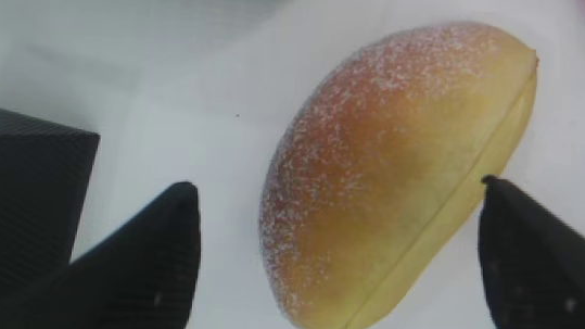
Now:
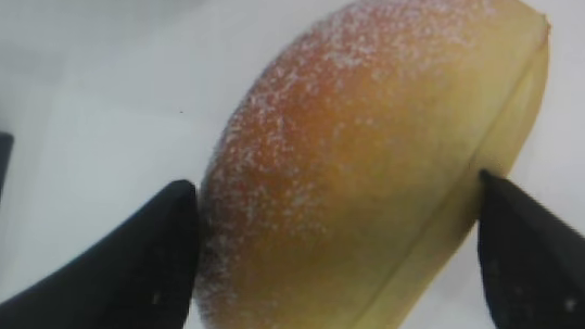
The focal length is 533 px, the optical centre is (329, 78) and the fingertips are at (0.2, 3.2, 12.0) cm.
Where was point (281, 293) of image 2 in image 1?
[333, 252]
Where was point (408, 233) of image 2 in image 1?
[428, 211]
